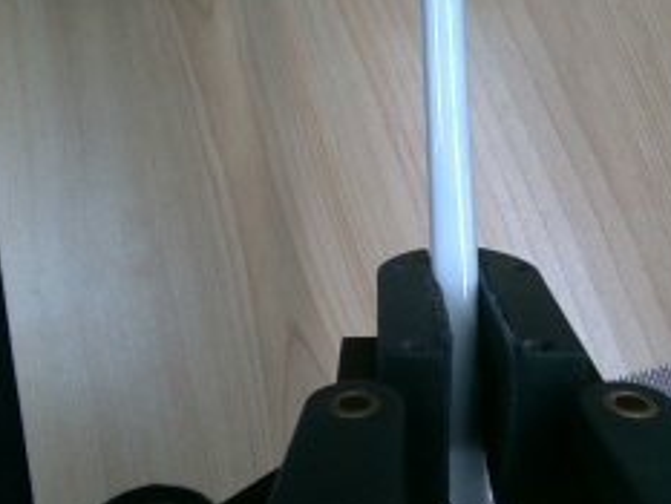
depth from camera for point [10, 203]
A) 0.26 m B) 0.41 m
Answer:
A
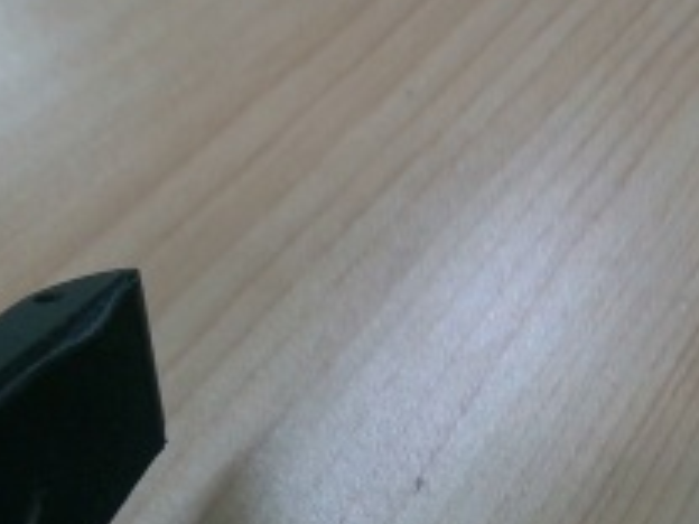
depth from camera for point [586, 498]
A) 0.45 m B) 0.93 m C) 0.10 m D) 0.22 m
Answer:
C
